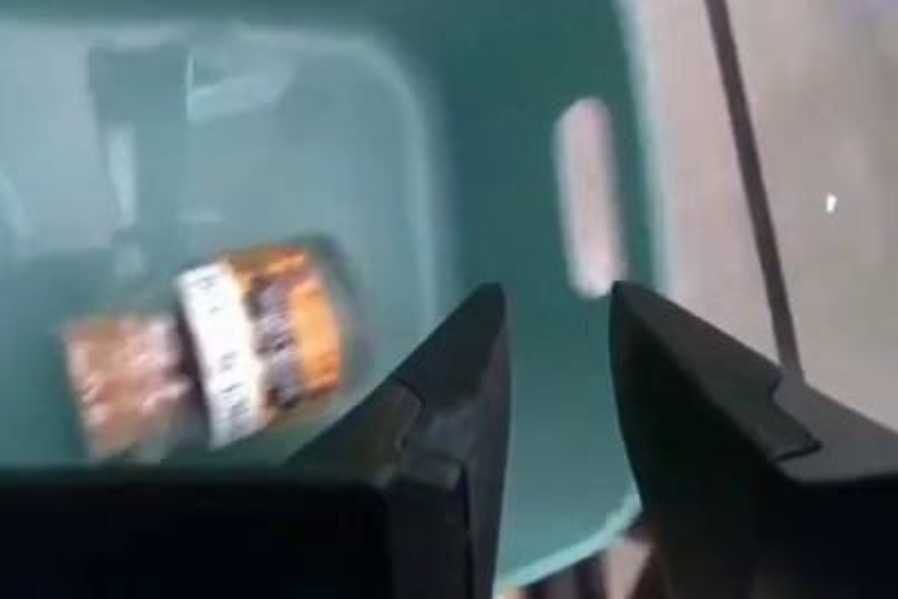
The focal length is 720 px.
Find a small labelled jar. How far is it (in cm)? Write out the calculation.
Position in the image: (197, 375)
Edge pixels: (182, 271), (242, 437)
Apparent size = √((242 − 182)² + (437 − 271)²) = 177 px
Physical size ≈ 3.6 cm
Depth = focal length × physical size / apparent size = 720 × 3.6 / 177 = 14.6 cm
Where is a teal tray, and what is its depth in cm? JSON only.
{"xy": [128, 67], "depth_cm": 17.9}
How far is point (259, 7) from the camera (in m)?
0.20
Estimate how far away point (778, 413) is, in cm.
6.7
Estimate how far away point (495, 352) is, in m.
0.08
